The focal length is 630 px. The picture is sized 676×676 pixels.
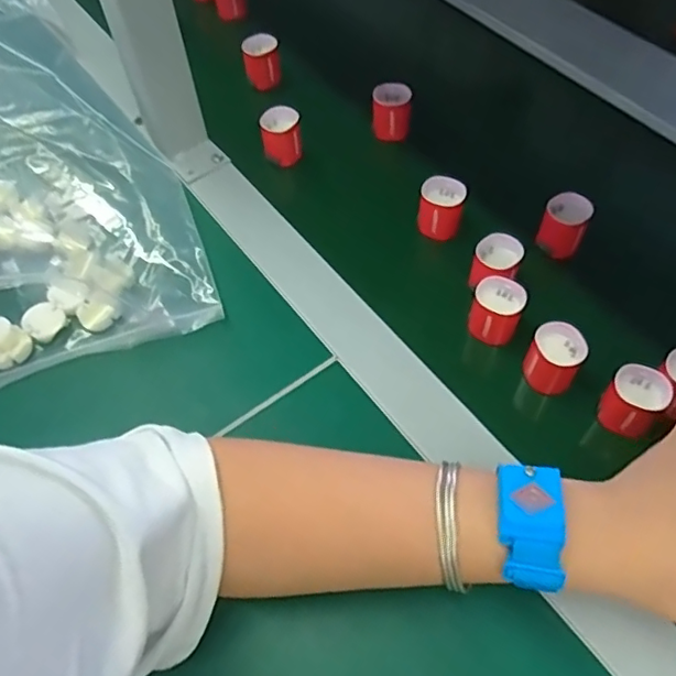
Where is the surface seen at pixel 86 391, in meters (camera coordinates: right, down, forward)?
(-0.154, 0.033, 0.384)

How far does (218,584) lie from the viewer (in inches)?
11.02

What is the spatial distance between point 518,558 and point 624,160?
103.7 centimetres

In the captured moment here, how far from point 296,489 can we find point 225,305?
0.160 metres

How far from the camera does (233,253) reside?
441 millimetres

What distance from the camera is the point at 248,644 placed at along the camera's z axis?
29.2cm

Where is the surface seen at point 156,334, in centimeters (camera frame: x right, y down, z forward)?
(-11.7, -0.2, 40.4)

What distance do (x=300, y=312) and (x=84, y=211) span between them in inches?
7.70

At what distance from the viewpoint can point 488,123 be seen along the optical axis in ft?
3.890

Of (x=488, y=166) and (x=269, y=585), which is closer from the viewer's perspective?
(x=269, y=585)

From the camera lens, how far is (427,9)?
110.7 cm

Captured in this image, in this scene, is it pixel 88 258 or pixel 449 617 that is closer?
pixel 449 617

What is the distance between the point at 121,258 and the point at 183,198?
0.065 m

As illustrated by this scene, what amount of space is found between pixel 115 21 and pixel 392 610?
0.395 meters

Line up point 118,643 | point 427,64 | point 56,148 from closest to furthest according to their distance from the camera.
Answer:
point 118,643
point 56,148
point 427,64

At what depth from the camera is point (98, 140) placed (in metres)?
0.526

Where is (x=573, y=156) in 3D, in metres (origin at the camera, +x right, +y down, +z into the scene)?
(0.433, -0.333, 1.153)

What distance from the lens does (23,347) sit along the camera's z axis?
405mm

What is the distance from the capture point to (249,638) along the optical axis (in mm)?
293

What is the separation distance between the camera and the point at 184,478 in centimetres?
26.6

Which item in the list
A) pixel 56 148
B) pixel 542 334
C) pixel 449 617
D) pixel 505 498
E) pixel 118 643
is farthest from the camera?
pixel 56 148

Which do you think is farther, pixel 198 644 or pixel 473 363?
pixel 473 363

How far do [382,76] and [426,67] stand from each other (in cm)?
8.3
